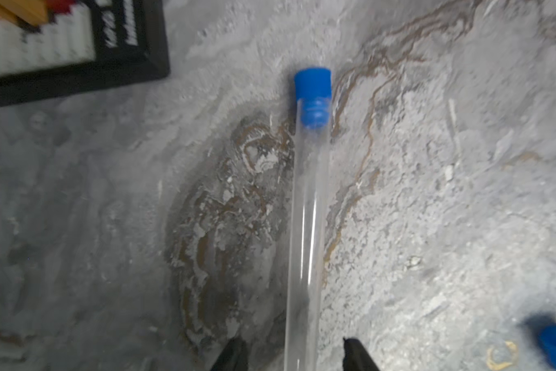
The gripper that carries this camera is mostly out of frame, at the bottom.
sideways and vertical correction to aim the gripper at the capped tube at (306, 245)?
right by 0.4 centimetres, then up by 1.5 centimetres
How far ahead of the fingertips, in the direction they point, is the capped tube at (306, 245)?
4.0 centimetres
